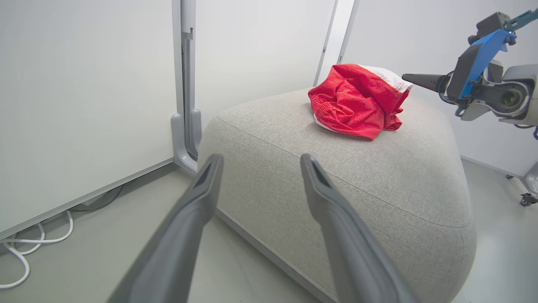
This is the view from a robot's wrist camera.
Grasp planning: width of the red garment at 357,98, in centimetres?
20.1
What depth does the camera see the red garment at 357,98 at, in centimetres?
41.3
